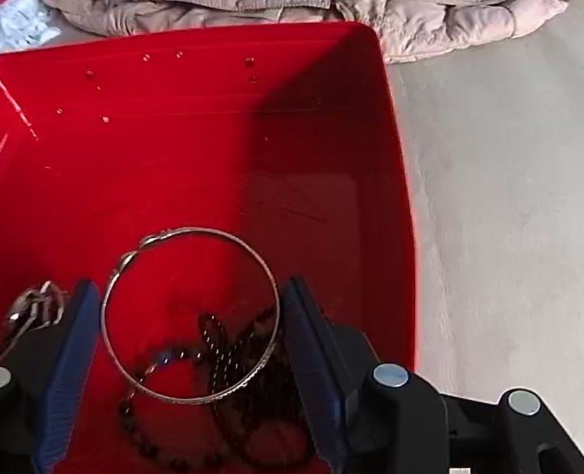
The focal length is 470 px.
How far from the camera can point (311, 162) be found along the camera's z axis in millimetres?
267

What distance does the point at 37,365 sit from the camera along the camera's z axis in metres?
0.079

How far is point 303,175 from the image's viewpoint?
26.4 centimetres

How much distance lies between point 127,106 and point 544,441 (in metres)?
0.293

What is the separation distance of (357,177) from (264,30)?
9.5 centimetres

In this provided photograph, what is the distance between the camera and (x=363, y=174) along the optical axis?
0.257 metres

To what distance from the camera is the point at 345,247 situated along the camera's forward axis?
0.240m

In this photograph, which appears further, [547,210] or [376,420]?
[547,210]

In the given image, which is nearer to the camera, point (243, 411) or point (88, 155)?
point (243, 411)

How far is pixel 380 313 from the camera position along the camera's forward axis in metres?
0.204

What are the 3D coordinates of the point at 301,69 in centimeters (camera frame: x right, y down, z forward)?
(0.7, -9.6, 25.8)

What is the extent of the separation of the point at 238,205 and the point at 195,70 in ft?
0.280

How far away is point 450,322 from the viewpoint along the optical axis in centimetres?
21.8

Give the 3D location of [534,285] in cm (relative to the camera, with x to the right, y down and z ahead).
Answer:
(12.9, 2.9, 22.3)

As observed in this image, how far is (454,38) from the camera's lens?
289 millimetres

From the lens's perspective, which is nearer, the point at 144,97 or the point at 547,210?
the point at 547,210

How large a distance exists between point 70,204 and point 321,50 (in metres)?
0.175
